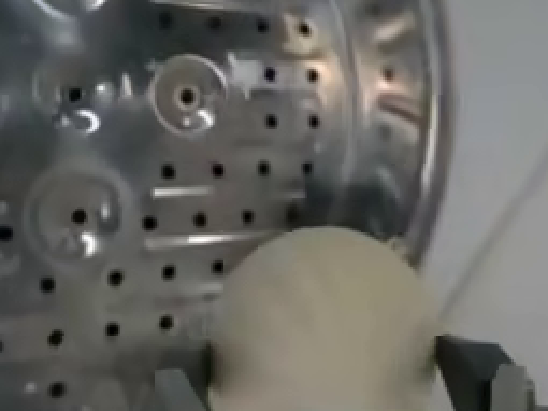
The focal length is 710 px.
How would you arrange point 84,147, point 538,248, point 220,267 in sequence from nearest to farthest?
point 84,147 → point 220,267 → point 538,248

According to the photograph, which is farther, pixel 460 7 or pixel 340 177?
pixel 460 7

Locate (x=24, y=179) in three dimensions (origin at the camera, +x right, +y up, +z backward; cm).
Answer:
(-10.4, 1.1, -29.8)

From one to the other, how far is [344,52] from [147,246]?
133 mm

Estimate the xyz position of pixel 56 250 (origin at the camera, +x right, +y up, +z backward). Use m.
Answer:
(-0.093, -0.019, -0.307)

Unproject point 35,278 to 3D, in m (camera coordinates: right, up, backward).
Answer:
(-0.101, -0.031, -0.305)

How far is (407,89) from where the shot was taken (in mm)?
327

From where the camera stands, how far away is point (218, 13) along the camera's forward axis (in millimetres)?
330

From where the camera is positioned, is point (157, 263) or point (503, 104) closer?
point (157, 263)

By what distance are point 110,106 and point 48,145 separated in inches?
1.23

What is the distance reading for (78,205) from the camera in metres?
0.309

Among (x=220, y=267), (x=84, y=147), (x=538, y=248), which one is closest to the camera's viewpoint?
(x=84, y=147)

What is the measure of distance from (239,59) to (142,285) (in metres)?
0.114

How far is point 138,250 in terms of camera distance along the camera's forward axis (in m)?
0.323

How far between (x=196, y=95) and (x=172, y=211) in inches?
2.14

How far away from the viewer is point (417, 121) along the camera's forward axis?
0.323 meters

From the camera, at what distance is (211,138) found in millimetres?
330

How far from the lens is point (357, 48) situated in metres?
0.342

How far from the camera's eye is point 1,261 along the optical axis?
0.978 feet

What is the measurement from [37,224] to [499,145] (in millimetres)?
430

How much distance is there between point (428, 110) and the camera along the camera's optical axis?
0.318 meters

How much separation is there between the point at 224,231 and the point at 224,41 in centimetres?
8.9

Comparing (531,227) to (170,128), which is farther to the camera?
(531,227)
